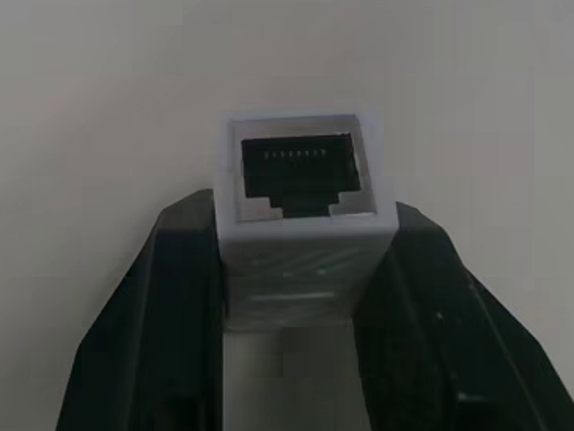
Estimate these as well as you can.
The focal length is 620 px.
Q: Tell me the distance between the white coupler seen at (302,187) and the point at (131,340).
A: 2.7 cm
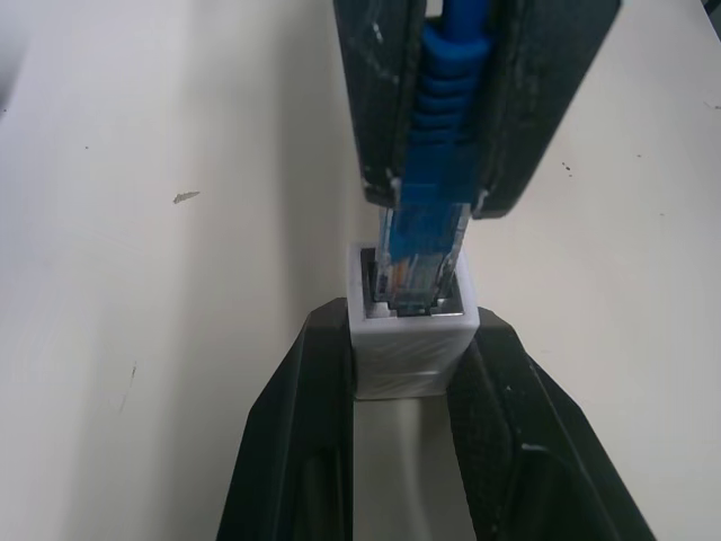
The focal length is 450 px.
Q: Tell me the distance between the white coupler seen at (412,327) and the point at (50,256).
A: 10.1 cm
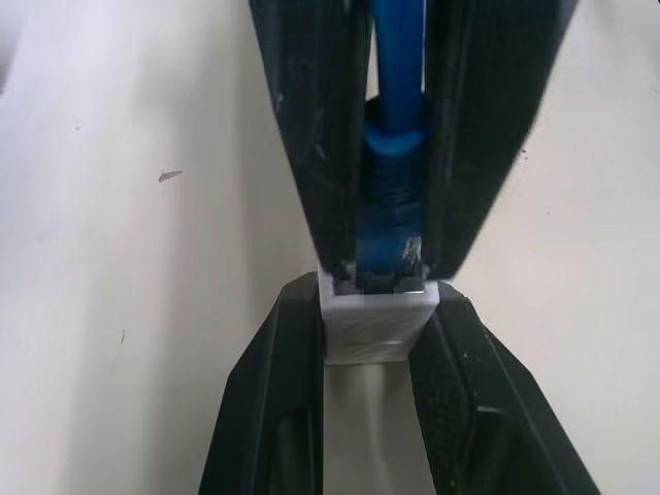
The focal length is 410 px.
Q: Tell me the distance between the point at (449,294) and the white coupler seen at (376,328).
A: 1.5 cm
